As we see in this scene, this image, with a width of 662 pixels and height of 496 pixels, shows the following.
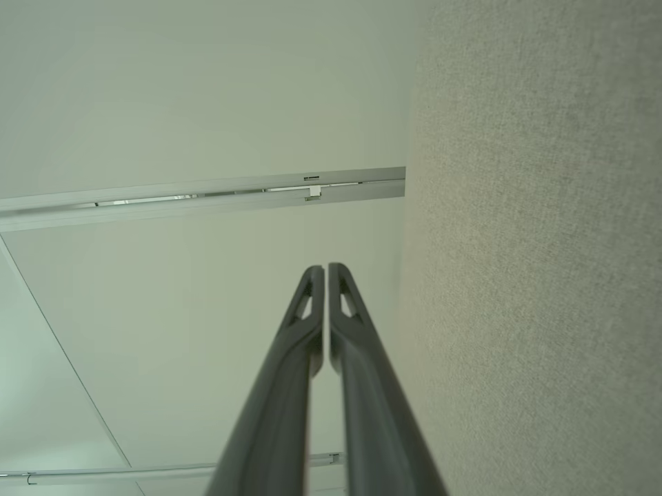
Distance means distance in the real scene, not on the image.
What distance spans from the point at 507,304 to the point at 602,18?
14.2 centimetres

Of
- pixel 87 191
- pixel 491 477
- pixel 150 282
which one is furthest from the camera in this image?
pixel 150 282

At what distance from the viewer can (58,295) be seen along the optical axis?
0.80 meters

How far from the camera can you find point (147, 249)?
2.531 ft

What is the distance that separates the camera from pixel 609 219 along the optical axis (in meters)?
0.13

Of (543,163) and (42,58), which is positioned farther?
(42,58)

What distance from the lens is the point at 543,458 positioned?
0.18m

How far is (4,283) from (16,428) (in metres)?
0.58

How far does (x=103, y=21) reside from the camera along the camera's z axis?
57.8 centimetres

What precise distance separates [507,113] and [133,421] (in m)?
1.26

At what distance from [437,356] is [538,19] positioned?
258mm

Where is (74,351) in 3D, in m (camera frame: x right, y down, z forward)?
(-0.705, 0.286, 0.884)

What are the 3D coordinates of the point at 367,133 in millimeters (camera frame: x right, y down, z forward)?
(76, -240, 708)

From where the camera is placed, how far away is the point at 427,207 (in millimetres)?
313

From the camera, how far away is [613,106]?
126 mm

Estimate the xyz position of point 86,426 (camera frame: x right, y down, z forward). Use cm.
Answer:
(-77.2, 56.5, 101.5)

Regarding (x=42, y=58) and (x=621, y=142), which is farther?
(x=42, y=58)

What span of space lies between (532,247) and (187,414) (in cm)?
112.6

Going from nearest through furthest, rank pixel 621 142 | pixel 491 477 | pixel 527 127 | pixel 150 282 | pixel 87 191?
1. pixel 621 142
2. pixel 527 127
3. pixel 491 477
4. pixel 87 191
5. pixel 150 282

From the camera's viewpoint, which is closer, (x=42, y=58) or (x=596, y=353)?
(x=596, y=353)

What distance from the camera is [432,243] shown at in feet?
1.00

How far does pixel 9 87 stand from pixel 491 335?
0.91 metres

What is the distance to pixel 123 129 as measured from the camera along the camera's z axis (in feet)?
2.17
